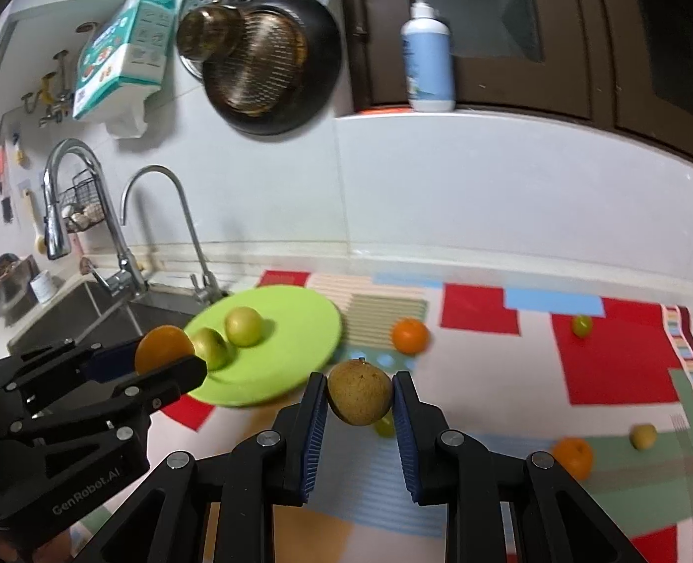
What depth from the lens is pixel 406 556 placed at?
144 millimetres

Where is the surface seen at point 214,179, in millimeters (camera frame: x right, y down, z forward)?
(-233, -181, 483)

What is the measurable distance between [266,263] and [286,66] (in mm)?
324

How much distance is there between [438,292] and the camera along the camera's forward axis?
0.402m

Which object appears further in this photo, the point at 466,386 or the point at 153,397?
the point at 466,386

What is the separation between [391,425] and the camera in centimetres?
23.2

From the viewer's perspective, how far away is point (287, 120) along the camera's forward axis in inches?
14.50

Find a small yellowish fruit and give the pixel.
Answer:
[644, 436]

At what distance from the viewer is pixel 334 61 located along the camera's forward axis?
314 millimetres

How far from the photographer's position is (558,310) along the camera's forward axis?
338 mm

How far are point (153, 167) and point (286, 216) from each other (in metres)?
0.225

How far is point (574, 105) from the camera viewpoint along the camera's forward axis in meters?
0.292

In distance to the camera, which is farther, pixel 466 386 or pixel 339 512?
pixel 466 386

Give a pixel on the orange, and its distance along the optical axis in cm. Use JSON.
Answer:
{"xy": [164, 347], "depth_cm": 13.7}

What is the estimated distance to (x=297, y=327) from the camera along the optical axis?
1.243 ft

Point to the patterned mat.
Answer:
(618, 374)

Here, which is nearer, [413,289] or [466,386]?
[466,386]

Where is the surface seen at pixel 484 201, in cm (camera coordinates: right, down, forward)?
(17.9, -10.6, 36.1)

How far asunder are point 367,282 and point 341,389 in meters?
0.344

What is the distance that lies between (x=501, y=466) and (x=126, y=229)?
87.7cm
